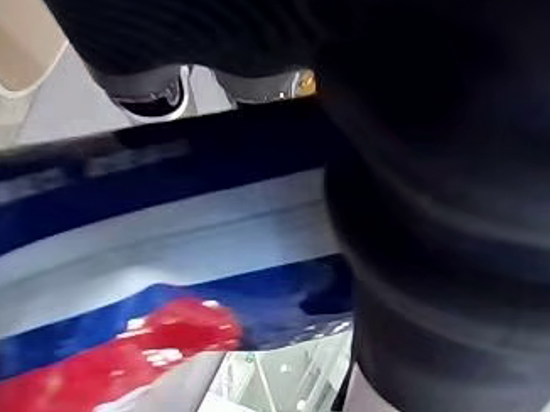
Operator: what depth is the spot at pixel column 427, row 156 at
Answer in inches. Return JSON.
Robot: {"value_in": 2.2}
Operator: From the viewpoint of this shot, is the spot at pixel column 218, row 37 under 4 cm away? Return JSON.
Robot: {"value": false}
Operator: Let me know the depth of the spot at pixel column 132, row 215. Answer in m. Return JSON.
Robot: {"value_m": 0.095}
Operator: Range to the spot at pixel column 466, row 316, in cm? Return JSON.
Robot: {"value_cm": 5.9}
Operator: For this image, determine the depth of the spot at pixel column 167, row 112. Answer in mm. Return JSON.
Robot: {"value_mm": 126}
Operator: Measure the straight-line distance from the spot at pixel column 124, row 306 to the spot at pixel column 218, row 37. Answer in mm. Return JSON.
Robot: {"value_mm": 50}
